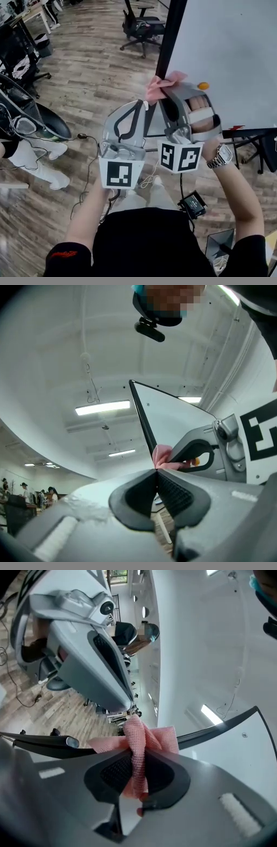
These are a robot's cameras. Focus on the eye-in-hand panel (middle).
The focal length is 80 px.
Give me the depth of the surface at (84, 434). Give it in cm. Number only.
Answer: 301.0
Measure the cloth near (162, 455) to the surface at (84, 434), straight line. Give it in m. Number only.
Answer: 3.567
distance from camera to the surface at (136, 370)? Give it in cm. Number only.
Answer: 206.8
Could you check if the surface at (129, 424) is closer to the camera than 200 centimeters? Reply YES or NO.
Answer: NO
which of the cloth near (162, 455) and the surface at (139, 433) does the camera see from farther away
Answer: surface at (139, 433)
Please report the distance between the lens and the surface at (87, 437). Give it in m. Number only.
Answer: 3.178
